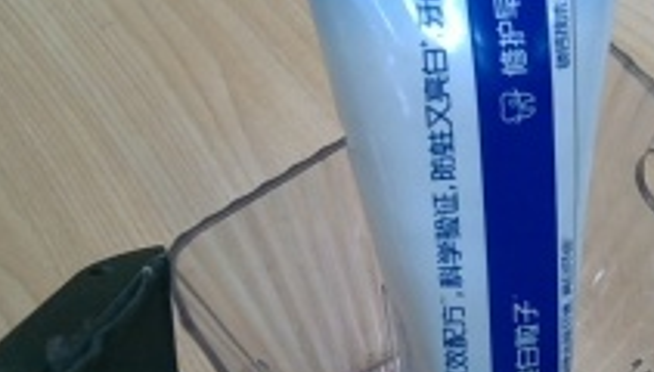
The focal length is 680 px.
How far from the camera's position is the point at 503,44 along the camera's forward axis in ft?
0.298

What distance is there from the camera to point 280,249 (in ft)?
0.432

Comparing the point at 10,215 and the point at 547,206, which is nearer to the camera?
the point at 547,206

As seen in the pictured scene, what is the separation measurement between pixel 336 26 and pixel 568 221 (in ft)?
0.145

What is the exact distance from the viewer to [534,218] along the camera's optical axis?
95 millimetres

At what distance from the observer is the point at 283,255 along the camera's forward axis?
133 millimetres

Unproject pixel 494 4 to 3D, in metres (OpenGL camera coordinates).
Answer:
(0.022, 0.024, -0.090)

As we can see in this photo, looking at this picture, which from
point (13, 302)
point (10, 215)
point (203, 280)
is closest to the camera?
point (203, 280)

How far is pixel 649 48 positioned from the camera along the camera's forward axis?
0.269 metres

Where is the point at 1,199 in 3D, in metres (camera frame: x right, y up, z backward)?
(-0.123, -0.006, -0.265)

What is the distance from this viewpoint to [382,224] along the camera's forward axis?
0.105 metres

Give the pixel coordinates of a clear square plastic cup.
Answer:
(265, 258)

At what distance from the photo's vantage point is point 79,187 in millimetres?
264

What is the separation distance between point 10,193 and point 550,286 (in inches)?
8.97

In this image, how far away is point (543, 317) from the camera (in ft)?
0.324

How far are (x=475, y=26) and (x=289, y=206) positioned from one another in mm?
50

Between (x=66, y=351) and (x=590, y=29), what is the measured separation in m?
0.074

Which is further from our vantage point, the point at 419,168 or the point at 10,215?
the point at 10,215
